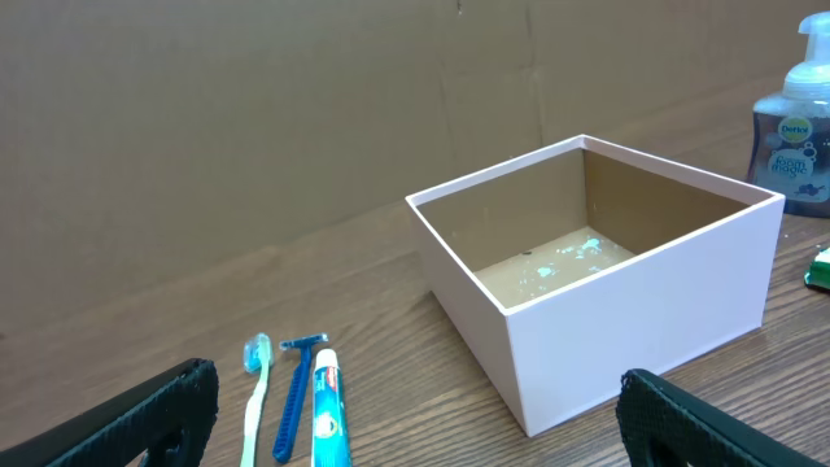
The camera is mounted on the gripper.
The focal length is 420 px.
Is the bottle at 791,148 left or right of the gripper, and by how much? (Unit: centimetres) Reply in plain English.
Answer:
The horizontal offset in the image from the tool tip to the bottle at 791,148 is 33.0 cm right.
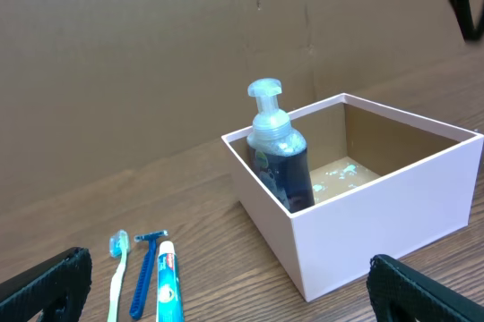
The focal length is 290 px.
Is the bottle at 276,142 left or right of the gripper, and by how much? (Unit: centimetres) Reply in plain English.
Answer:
The horizontal offset in the image from the tool tip to the bottle at 276,142 is 4.7 cm right.
